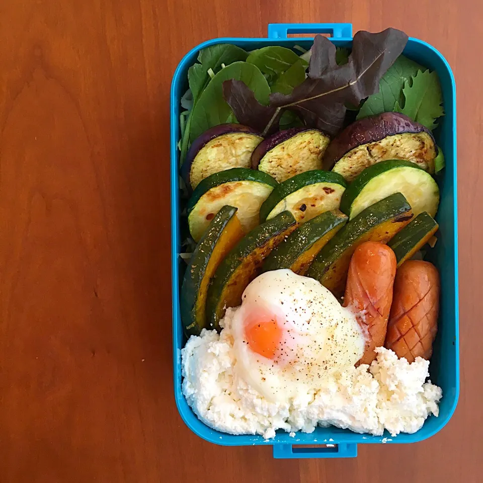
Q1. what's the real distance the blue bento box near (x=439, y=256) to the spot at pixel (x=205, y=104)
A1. 5.0 inches

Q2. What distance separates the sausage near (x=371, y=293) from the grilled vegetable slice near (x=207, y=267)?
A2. 2.8 inches

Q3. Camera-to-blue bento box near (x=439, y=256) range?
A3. 13.2 inches

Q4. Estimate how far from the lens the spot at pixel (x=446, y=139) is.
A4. 13.2 inches

